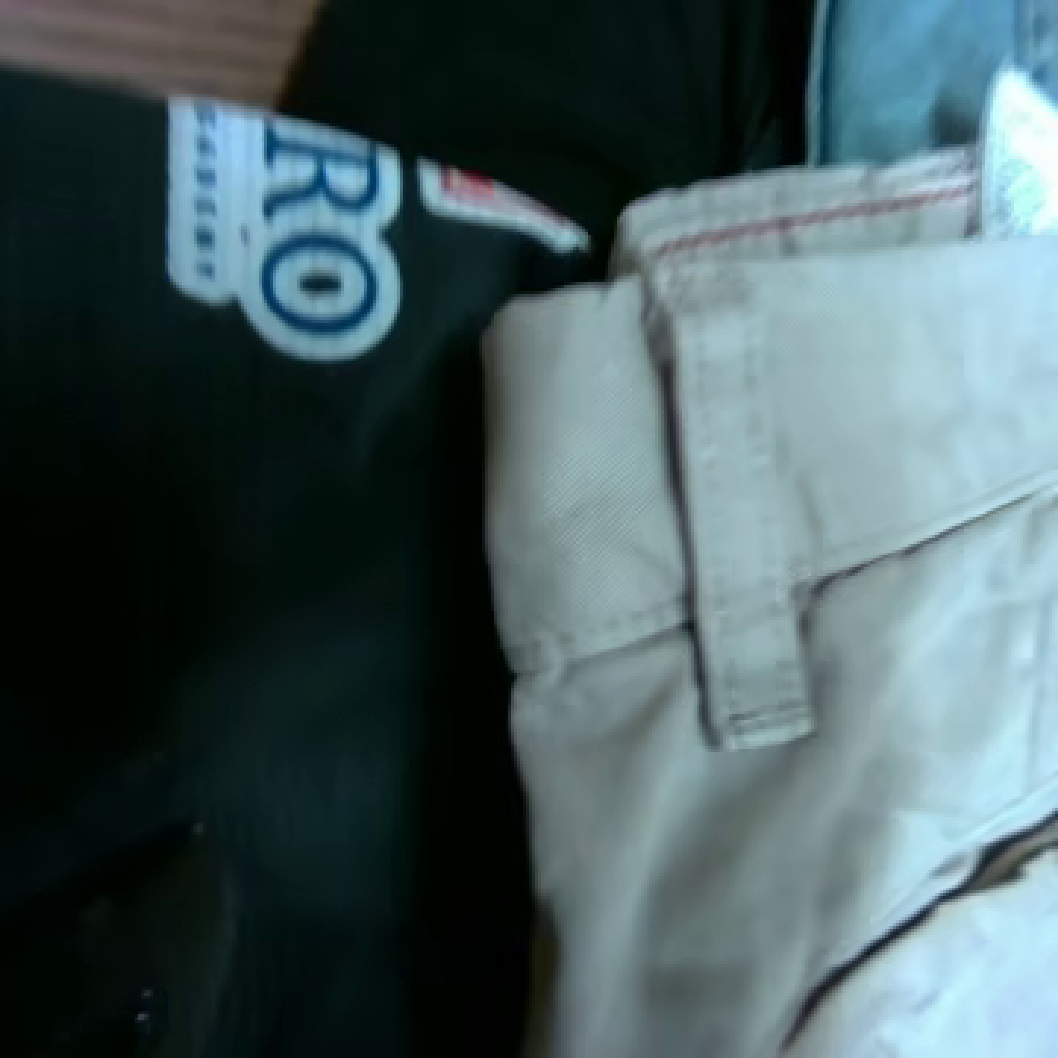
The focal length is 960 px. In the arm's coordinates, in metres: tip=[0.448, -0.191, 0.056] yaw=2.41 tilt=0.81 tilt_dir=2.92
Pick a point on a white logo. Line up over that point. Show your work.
White logo: pixel (286, 186)
Spot straight below the gripper: (428, 758)
Offset right in the picture ~ -0.020 m
Offset up in the picture ~ 0.073 m
Picture right, in the arm's axes = (cos(yaw), sin(yaw)) = (cos(2.41), sin(2.41)) = (-0.744, 0.668)
Picture up, in the arm's axes = (-sin(yaw), cos(yaw)) = (-0.668, -0.744)
Move = offset right * picture right + offset up * picture up = -0.020 * (-0.744, 0.668) + 0.073 * (-0.668, -0.744) = (-0.034, -0.068) m
Target = tip + move = (0.448, -0.191) + (-0.034, -0.068) = (0.414, -0.259) m
Length of the move = sqrt((-0.034)**2 + (-0.068)**2) = 0.076 m
Lined up before moving (within 0.02 m)? 0.076 >= 0.02, so no
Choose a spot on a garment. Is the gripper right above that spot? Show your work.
Garment: pixel (116, 307)
Spot straight below the gripper: (428, 758)
Offset right in the picture ~ -0.036 m
Offset up in the picture ~ 0.059 m
Picture right, in the arm's axes = (cos(yaw), sin(yaw)) = (cos(2.41), sin(2.41)) = (-0.744, 0.668)
Picture up, in the arm's axes = (-sin(yaw), cos(yaw)) = (-0.668, -0.744)
Move = offset right * picture right + offset up * picture up = -0.036 * (-0.744, 0.668) + 0.059 * (-0.668, -0.744) = (-0.013, -0.068) m
Target = tip + move = (0.448, -0.191) + (-0.013, -0.068) = (0.435, -0.259) m
Length of the move = sqrt((-0.013)**2 + (-0.068)**2) = 0.069 m
Lined up (within 0.02 m)? 0.069 >= 0.02, so no
